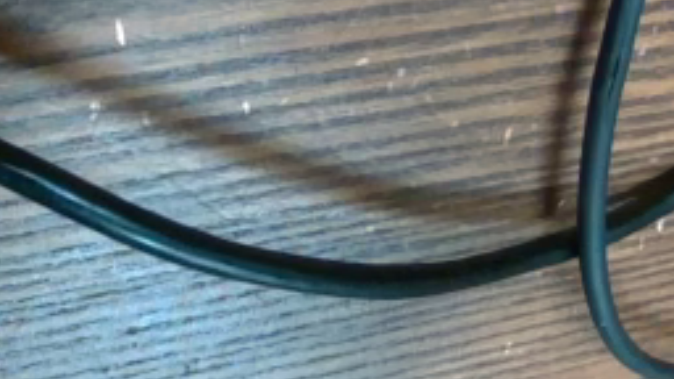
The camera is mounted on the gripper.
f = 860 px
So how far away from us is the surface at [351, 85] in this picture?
12.1cm.

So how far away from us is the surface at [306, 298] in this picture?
13.7cm.

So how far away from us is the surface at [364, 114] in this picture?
12.4cm.

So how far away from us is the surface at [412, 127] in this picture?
12.7cm.

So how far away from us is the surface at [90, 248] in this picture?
12.0cm.

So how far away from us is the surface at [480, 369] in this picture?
15.7cm.

